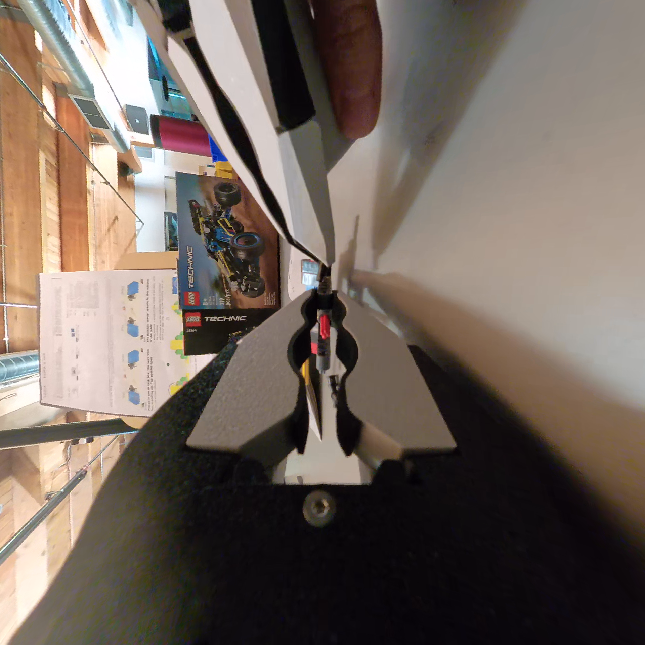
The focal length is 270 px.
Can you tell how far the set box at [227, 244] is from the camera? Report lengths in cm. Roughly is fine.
I'd estimate 40 cm.
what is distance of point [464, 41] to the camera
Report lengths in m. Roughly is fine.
I'd say 0.09 m.
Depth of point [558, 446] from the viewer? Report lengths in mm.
It's roughly 65 mm from the lens.
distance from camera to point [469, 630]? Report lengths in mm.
About 38 mm from the camera.
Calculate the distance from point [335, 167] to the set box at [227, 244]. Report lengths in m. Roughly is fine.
Approximately 0.25 m.
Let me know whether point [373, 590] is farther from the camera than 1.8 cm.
yep
